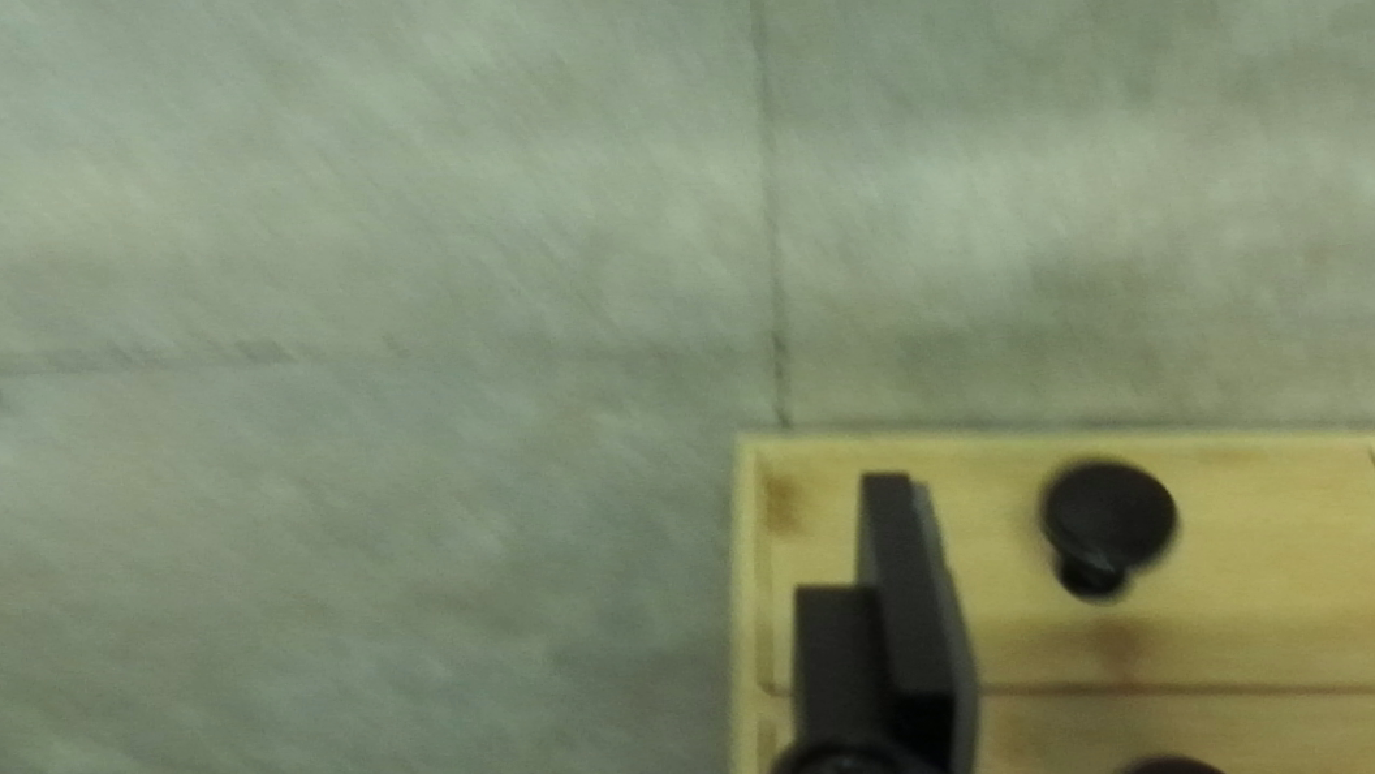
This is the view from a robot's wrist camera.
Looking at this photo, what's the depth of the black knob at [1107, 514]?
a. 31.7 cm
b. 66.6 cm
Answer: a
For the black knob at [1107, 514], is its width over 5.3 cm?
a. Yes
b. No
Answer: b
